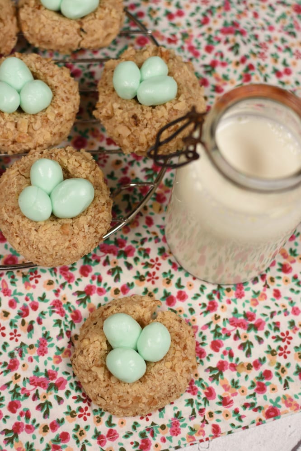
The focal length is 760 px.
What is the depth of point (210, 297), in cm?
41.7
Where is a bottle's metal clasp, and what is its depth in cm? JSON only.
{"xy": [186, 141], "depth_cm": 30.8}
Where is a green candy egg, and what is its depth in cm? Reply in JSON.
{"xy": [71, 197], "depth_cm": 35.6}
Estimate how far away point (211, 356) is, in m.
0.40
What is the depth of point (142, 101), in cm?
39.1
